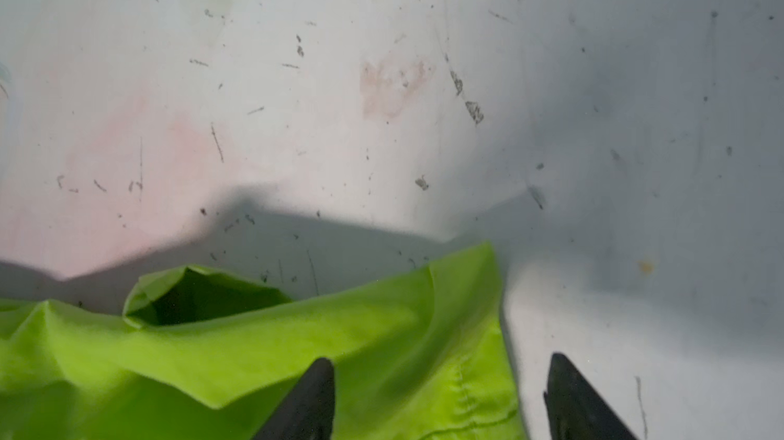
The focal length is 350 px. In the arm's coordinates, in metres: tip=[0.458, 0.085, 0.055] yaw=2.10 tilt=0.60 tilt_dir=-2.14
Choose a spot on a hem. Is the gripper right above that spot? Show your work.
Hem: pixel (466, 389)
Going straight down, the gripper lands at: (451, 337)
Gap right in the image ≈ 0.003 m
Gap up in the image ≈ -0.020 m
Image right, in the arm's axes = (cos(yaw), sin(yaw)) = (cos(2.10), sin(2.10)) = (-0.505, 0.863)
Image up, in the arm's axes = (-sin(yaw), cos(yaw)) = (-0.863, -0.505)
Move = gap right * image right + gap up * image up = 0.003 * (-0.505, 0.863) + (-0.020) * (-0.863, -0.505) = (0.016, 0.013) m
New position = tip + move = (0.458, 0.085) + (0.016, 0.013) = (0.474, 0.098) m
Distance to move = sqrt(0.016^2 + 0.013^2) = 0.021 m
Lined up (within 0.02 m)? 0.021 >= 0.02, so no
